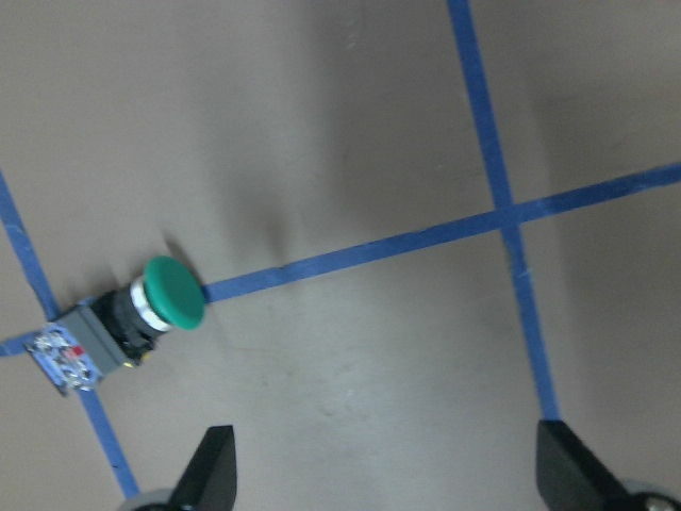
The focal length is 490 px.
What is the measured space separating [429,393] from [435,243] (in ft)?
0.277

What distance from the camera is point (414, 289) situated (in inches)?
10.24

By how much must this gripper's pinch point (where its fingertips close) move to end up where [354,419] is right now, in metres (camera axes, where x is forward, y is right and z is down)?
(0.116, -0.006, 0.033)

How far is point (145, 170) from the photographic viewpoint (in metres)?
0.245

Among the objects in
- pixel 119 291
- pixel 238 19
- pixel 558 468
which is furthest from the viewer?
pixel 119 291

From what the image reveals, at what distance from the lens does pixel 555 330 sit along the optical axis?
0.875 ft

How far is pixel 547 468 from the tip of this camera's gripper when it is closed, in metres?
0.050

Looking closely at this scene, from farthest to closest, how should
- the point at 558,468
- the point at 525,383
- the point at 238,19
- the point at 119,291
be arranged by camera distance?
the point at 525,383 → the point at 119,291 → the point at 238,19 → the point at 558,468

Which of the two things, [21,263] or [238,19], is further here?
[21,263]

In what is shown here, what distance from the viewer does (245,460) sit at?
0.921 feet

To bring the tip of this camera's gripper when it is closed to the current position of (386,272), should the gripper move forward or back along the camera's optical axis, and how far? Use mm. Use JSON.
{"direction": "forward", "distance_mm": 98}

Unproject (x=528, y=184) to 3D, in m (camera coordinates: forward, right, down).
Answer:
(0.250, 0.093, -0.037)

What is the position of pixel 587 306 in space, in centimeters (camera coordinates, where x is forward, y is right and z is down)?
(26.4, 13.1, 2.6)

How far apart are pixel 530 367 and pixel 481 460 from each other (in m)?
0.062

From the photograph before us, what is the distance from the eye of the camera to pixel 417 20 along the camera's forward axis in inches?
9.16

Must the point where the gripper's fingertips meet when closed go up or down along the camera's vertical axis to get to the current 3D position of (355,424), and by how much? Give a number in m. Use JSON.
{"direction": "down", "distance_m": 0.036}

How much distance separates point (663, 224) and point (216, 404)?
0.840 feet

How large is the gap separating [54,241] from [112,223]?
32 millimetres

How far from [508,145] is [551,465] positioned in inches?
6.31

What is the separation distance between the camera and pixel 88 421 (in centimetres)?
27.5

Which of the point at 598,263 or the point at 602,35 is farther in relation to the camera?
the point at 598,263

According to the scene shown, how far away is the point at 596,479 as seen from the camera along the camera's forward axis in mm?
111

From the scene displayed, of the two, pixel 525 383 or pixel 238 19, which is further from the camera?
pixel 525 383

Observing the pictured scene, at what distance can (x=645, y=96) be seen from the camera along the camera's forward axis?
9.50 inches

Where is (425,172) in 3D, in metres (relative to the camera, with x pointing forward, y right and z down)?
(0.248, 0.041, -0.042)

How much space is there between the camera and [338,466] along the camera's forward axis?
282mm

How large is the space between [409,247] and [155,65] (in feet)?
0.498
